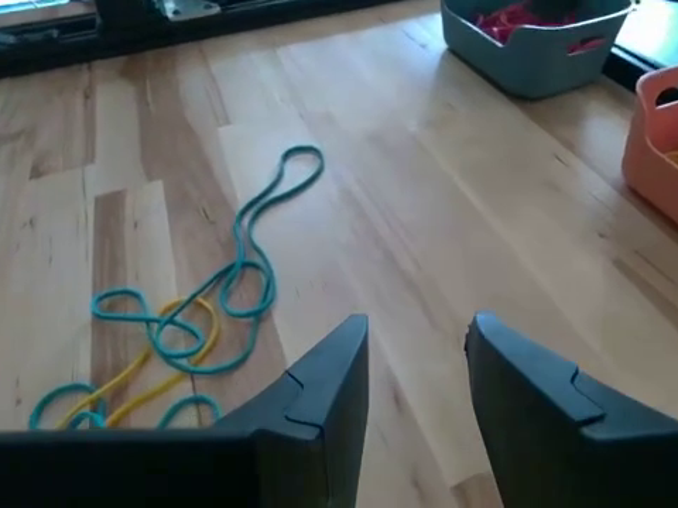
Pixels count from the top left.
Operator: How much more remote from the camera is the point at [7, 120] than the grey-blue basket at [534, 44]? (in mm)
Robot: approx. 85 millimetres
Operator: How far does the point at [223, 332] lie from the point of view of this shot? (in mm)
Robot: approx. 231 millimetres
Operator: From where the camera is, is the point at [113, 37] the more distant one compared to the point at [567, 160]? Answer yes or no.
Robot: yes
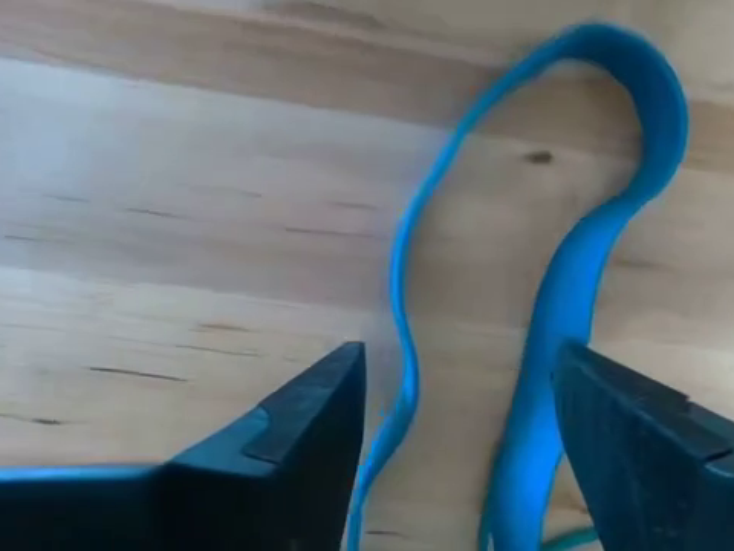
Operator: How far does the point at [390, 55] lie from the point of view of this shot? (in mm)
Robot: approx. 109 millimetres
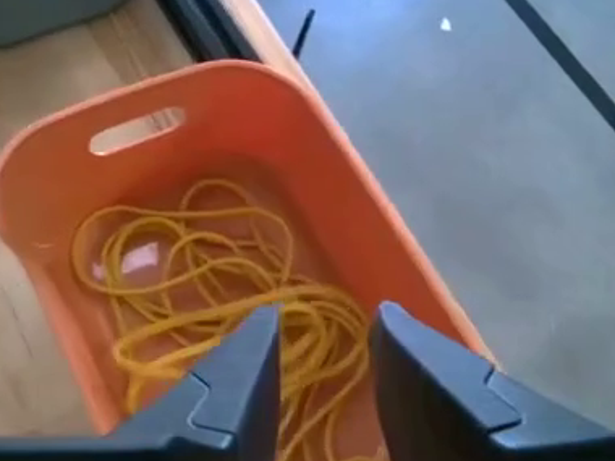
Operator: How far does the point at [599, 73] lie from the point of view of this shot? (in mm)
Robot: approx. 1568 millimetres
